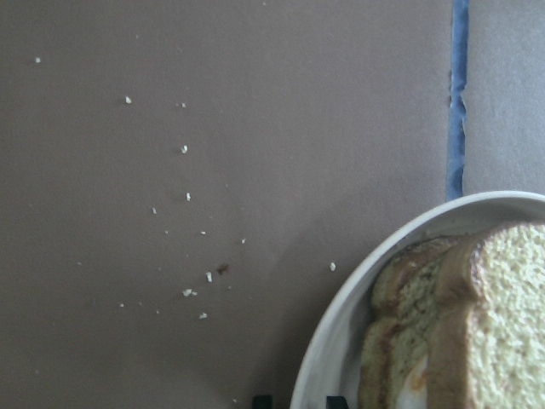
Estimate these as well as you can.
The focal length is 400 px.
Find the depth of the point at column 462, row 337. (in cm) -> 12.5 centimetres.
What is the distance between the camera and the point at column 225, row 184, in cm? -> 16.2 centimetres or so.
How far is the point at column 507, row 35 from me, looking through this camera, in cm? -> 20.4 centimetres or so.
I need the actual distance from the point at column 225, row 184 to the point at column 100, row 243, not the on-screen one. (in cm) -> They're about 5.2 centimetres apart.
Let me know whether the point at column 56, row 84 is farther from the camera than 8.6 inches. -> No.
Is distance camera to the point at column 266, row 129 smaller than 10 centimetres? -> No.
